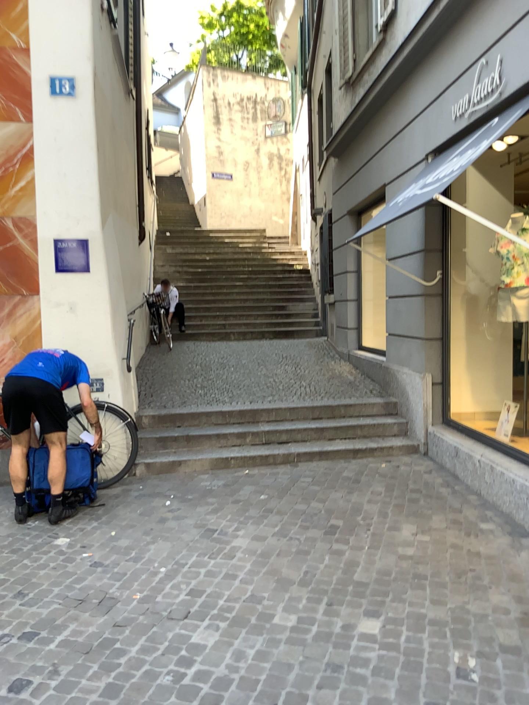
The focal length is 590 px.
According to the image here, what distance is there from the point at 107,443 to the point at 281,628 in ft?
8.48

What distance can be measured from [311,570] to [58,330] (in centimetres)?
291

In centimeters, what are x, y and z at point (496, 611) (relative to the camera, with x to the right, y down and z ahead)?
(111, 126, 282)

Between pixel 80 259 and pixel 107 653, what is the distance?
3.25 metres

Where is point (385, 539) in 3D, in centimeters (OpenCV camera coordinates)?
(75, 117, 364)

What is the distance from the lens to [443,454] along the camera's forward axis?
4.87 m

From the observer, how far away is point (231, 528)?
3.89 metres

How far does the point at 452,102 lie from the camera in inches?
180

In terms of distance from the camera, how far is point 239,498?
14.6 ft

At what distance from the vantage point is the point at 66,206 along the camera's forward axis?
486 cm

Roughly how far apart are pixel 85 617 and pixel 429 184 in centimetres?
301

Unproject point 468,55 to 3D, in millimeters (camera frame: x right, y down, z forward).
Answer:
(1493, -2175, 4324)

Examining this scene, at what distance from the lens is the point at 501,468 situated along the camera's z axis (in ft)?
13.4

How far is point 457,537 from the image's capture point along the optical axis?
12.0 ft

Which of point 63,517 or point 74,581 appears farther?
point 63,517

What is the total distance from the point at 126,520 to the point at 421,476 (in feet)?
7.71

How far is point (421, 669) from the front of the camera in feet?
7.95

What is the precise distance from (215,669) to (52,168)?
4028 mm

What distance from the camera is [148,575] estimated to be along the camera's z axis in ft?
10.8
